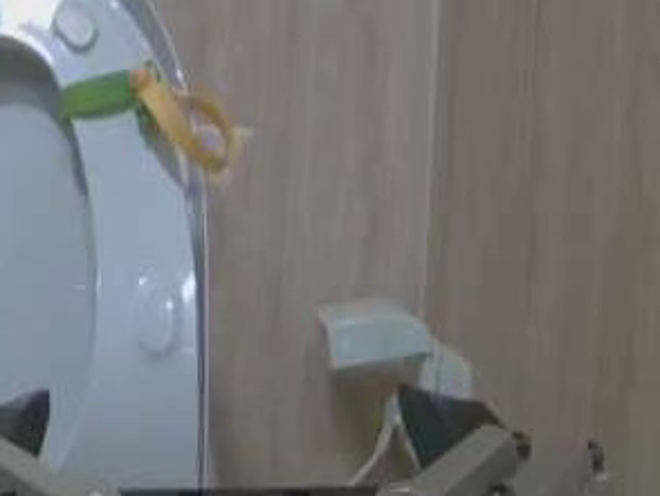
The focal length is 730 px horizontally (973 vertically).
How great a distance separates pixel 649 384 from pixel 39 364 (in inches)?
18.30

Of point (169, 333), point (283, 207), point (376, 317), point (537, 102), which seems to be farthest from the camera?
point (283, 207)

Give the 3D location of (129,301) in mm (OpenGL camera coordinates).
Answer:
(-158, -31, -548)

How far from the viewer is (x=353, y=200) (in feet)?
3.188

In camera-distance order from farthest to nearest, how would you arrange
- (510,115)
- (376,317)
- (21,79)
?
(376,317), (510,115), (21,79)

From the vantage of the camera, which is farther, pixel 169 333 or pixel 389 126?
pixel 389 126

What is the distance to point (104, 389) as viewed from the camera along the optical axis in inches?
20.95

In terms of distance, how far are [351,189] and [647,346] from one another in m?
0.470

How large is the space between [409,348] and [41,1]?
485mm

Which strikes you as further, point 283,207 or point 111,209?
point 283,207

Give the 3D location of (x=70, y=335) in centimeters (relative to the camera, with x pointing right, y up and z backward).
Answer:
(-22.0, -5.5, -58.8)

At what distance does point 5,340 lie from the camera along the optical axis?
0.582 m

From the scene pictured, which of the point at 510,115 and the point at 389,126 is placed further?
the point at 389,126

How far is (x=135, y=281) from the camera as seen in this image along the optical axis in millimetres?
553

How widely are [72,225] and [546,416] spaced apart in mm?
437

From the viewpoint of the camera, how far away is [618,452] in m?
0.587

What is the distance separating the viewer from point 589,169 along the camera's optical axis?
62.7 cm

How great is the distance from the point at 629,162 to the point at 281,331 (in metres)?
0.494

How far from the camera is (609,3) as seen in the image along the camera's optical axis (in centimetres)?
60.3

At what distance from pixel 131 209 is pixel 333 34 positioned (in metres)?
0.458

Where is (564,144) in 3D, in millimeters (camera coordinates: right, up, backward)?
(197, 69, -665)

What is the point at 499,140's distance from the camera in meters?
0.789

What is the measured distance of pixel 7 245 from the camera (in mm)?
595
